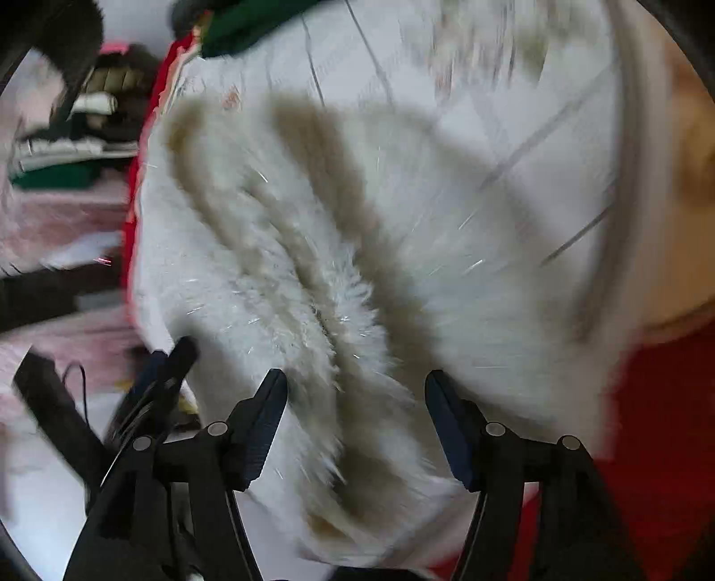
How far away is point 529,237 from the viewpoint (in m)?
0.112

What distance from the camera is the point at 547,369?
110 millimetres

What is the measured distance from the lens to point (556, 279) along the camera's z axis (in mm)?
106

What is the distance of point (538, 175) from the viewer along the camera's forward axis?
10.4 centimetres
